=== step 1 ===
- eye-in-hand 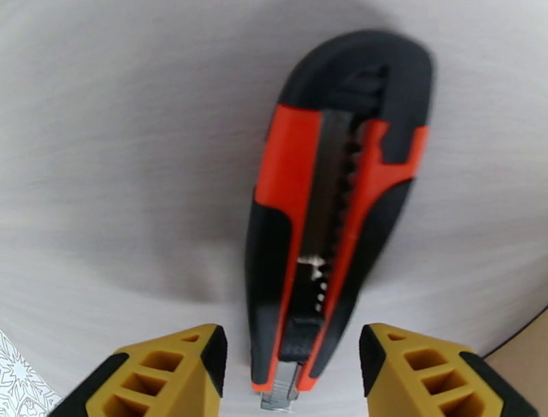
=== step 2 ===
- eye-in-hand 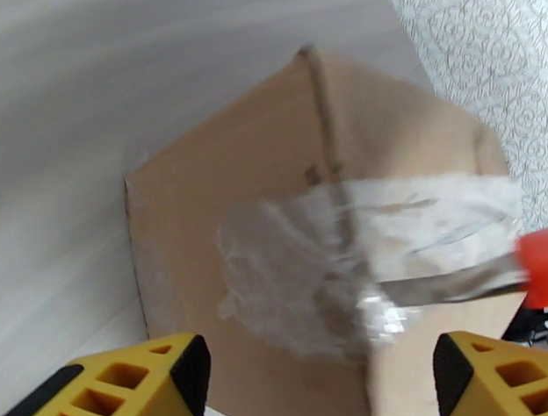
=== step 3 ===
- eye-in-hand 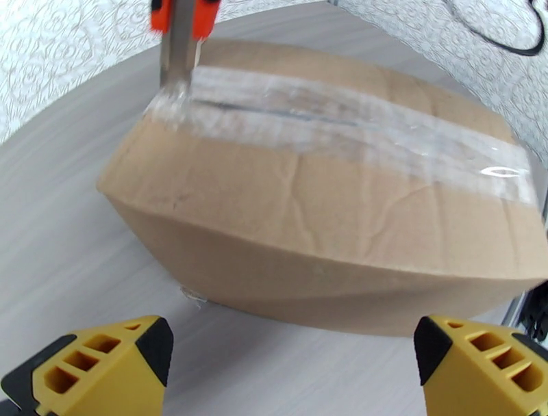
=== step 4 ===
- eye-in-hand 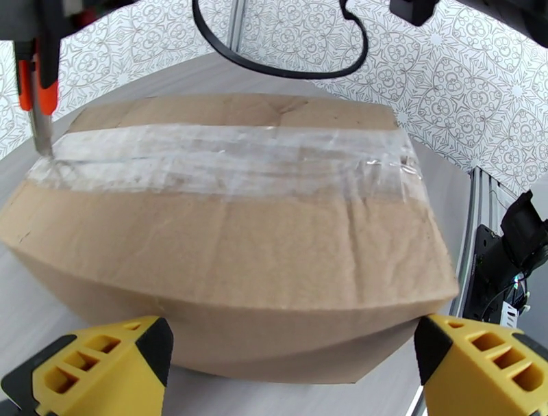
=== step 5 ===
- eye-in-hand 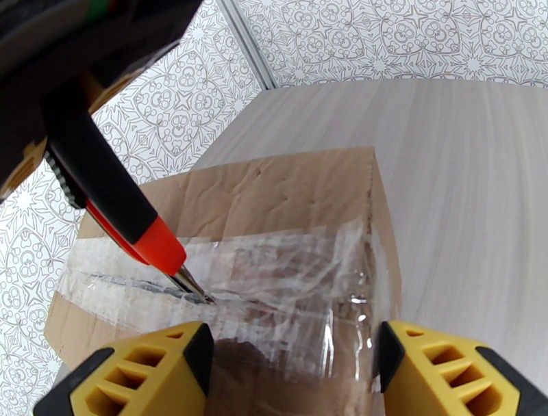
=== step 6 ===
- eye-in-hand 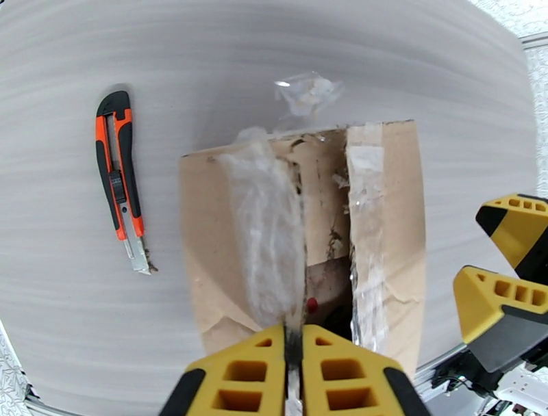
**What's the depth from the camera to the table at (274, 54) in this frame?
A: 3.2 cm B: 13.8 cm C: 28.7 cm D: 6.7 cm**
C

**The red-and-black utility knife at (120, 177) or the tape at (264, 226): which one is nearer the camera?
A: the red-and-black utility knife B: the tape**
B

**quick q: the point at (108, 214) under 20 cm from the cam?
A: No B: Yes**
A

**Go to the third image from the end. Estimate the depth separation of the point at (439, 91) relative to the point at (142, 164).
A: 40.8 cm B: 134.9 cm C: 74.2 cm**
A

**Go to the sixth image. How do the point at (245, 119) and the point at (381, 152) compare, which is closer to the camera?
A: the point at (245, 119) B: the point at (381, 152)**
B

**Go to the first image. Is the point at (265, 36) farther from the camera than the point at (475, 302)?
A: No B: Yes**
A

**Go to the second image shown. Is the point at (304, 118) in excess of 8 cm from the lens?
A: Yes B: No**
A

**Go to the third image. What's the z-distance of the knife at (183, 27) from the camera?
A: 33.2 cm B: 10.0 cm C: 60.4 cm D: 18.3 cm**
B

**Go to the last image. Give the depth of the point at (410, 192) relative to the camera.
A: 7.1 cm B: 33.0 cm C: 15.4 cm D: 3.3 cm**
C

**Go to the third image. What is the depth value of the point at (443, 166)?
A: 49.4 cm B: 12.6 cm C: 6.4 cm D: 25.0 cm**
B

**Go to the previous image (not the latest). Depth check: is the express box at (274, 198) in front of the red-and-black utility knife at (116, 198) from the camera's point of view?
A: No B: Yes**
A

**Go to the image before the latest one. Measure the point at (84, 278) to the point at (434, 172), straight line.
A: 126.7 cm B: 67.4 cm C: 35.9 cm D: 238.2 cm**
C

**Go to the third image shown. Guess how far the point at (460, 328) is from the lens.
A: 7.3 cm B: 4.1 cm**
A

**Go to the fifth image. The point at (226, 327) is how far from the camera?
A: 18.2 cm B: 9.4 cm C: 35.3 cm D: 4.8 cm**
B

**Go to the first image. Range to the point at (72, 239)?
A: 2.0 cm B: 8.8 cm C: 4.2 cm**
B

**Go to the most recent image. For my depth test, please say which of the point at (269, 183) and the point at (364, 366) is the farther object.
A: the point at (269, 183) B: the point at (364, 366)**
A

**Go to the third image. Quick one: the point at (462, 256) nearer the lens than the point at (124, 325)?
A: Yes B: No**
B

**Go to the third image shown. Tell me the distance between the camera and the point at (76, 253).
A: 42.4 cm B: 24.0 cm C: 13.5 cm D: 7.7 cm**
B

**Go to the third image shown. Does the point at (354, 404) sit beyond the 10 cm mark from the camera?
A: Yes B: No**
A

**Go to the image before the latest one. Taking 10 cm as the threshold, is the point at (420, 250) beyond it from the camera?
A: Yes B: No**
A

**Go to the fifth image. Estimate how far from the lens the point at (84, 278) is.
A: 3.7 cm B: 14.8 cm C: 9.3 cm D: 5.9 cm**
B

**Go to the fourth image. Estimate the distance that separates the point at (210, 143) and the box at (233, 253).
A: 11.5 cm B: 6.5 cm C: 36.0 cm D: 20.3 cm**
B

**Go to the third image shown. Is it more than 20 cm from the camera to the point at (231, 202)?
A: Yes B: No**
B

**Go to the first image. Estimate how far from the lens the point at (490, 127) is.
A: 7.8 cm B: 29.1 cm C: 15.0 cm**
A

